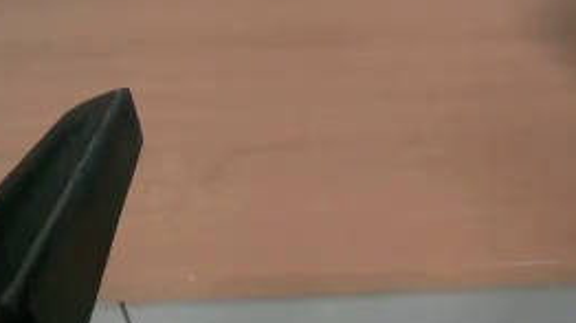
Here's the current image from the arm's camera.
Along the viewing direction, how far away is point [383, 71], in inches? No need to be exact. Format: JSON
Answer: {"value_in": 21}
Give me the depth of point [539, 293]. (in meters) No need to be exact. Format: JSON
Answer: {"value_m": 0.39}
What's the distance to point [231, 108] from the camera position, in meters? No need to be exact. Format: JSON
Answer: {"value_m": 0.51}
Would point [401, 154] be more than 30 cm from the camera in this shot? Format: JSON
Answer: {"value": true}
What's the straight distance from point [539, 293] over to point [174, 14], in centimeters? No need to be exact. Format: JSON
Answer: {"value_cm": 39}
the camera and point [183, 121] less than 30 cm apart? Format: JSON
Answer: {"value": false}
